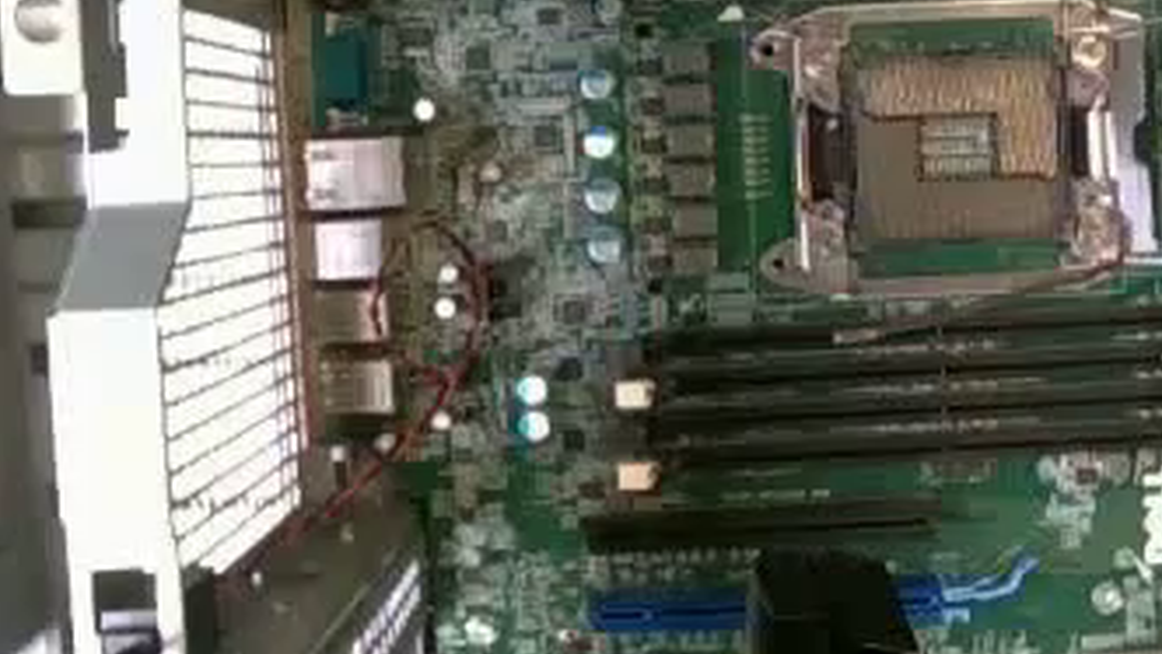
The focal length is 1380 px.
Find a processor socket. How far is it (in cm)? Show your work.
Position in the image: (964, 127)
Opposite edges: (794, 155), (1133, 138)
Apparent size = sqrt((1133 - 794)^2 + (155 - 138)^2) = 339 px
True size: about 8.6 cm
Distance = focal length * true size / apparent size = 1380 * 8.6 / 339 = 35.0 cm
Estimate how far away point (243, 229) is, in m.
0.292
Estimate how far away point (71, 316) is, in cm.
20.7
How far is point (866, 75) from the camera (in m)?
0.356
